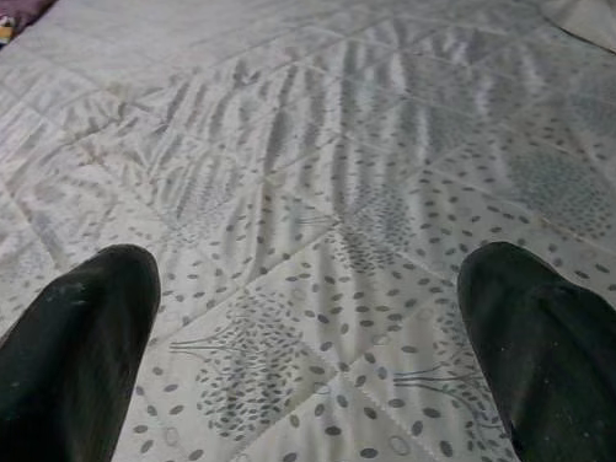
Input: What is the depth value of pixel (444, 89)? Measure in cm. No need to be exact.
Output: ~55 centimetres
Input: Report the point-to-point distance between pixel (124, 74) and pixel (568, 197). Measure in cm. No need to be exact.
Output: ~62 centimetres
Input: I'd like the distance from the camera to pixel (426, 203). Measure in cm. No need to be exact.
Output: ~41 centimetres
